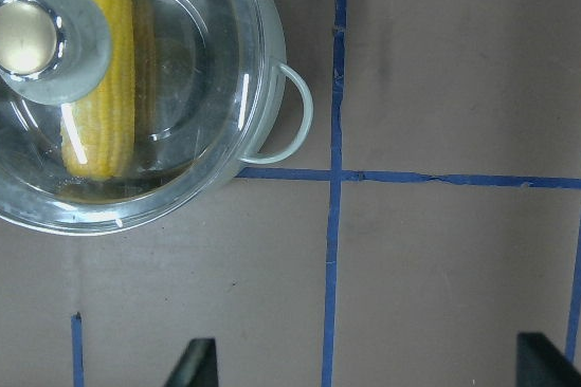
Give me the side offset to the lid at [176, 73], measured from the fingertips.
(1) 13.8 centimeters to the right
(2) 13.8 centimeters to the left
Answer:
(2)
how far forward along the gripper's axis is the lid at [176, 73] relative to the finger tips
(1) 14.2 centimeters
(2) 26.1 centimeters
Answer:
(2)
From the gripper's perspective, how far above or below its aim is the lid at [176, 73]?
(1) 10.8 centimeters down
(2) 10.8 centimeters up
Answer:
(2)
